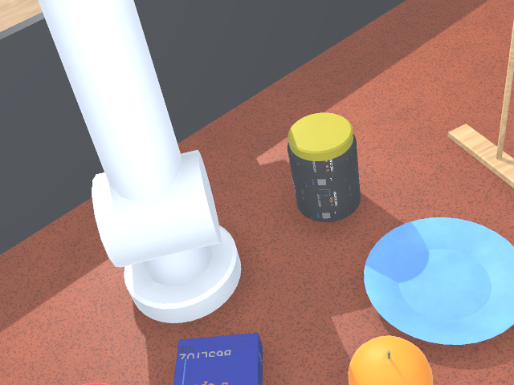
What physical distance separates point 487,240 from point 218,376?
330 millimetres

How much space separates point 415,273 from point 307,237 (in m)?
0.138

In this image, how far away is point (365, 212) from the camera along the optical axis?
756 millimetres

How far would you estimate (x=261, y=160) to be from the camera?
33.94 inches

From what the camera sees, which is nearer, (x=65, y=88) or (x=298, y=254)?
(x=298, y=254)

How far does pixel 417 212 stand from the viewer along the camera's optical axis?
2.429 feet

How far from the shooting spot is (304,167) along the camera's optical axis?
0.693m

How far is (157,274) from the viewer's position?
0.670 m

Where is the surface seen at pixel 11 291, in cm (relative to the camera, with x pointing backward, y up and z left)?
(-76.1, -12.4, 30.6)

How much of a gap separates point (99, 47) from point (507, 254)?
18.39 inches

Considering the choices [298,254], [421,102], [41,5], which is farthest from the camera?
[421,102]

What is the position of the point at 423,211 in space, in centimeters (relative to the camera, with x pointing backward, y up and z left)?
(-74.0, -2.3, -20.2)

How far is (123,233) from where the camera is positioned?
1.967ft

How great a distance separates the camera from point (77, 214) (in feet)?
2.772

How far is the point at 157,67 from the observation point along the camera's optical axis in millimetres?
899

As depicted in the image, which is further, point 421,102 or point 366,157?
point 421,102

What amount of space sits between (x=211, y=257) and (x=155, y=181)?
0.144m

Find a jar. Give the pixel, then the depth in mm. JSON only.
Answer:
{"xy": [324, 167], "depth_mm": 684}
